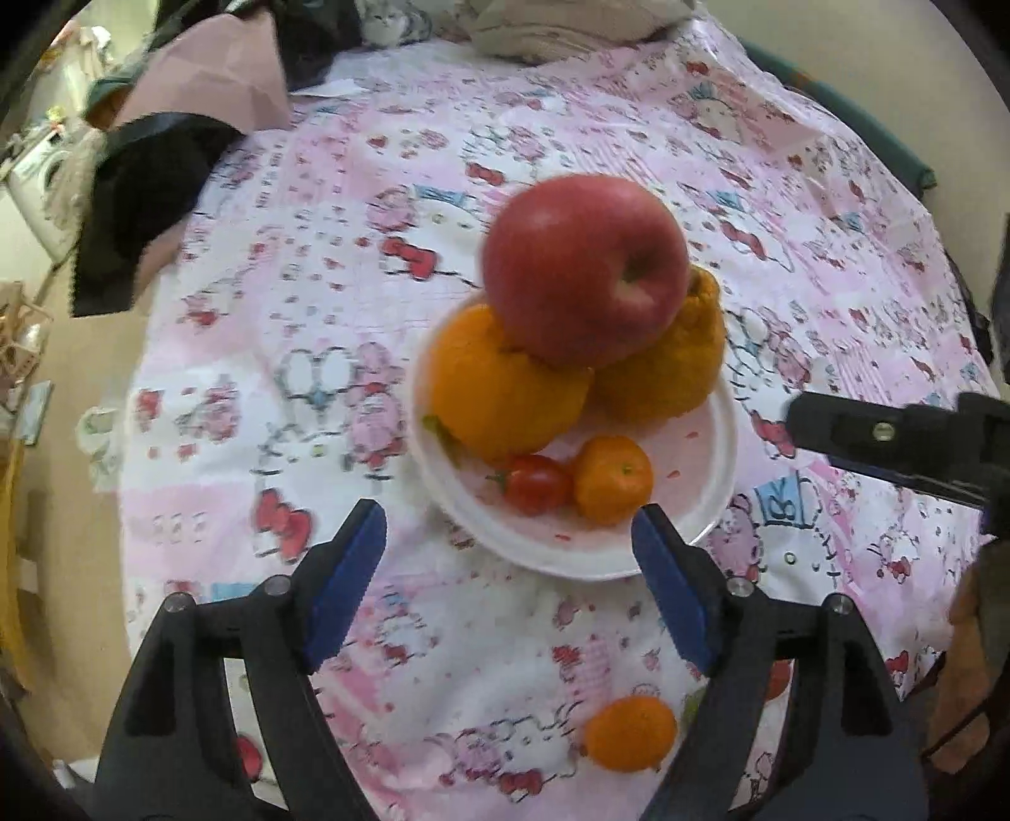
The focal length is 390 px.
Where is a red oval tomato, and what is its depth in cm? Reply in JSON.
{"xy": [534, 483], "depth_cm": 18.3}
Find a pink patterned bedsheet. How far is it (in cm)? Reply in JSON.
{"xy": [331, 235], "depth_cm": 27.7}
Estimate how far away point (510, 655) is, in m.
0.163
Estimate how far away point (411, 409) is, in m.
0.196
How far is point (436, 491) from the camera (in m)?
0.175
